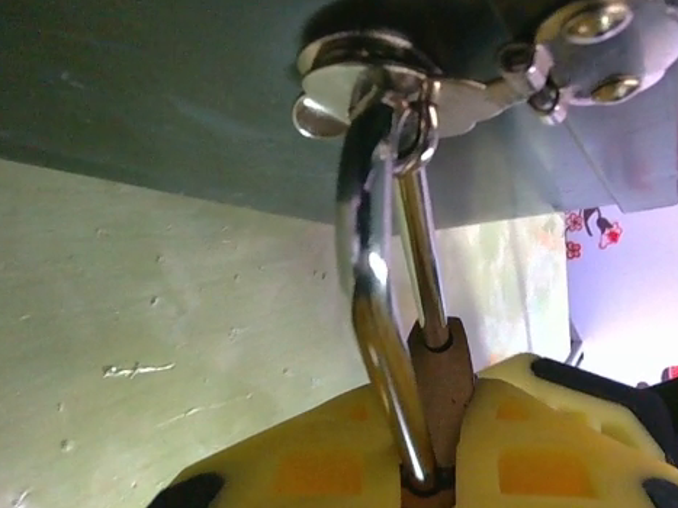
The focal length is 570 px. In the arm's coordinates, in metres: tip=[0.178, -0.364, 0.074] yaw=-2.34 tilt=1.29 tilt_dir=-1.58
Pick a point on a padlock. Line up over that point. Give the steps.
Padlock: at (443, 366)
Going straight down, the gripper lands at: (154, 366)
Gap right in the image ≈ -0.008 m (as if seen from straight overhead; perspective puts the point's pixel right of the landing spot)
Gap up in the image ≈ 0.003 m
Image right, in the arm's axes = (cos(yaw), sin(yaw)) = (cos(-2.34), sin(-2.34)) = (-0.696, -0.718)
Image up, in the arm's axes = (-sin(yaw), cos(yaw)) = (0.718, -0.696)
Move = gap right × image right + gap up × image up = -0.008 × (-0.696, -0.718) + 0.003 × (0.718, -0.696) = (0.008, 0.004) m
Goal = tip + move = (0.178, -0.364) + (0.008, 0.004) = (0.186, -0.360) m
Distance to move = √(0.008² + 0.004²) = 0.009 m
Lined up already (within 0.02 m)? 0.009 < 0.02, so yes
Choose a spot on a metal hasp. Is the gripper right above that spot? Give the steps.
Metal hasp: at (392, 73)
Going straight down, the gripper lands at: (154, 366)
Gap right in the image ≈ -0.043 m (as if seen from straight overhead; perspective puts the point's pixel right of the landing spot)
Gap up in the image ≈ 0.035 m
Image right, in the arm's axes = (cos(yaw), sin(yaw)) = (cos(-2.34), sin(-2.34)) = (-0.696, -0.718)
Image up, in the arm's axes = (-sin(yaw), cos(yaw)) = (0.718, -0.696)
Move = gap right × image right + gap up × image up = -0.043 × (-0.696, -0.718) + 0.035 × (0.718, -0.696) = (0.055, 0.007) m
Goal = tip + move = (0.178, -0.364) + (0.055, 0.007) = (0.233, -0.357) m
Distance to move = √(0.055² + 0.007²) = 0.055 m
Lined up (within 0.02 m)? 0.055 ≥ 0.02, so no
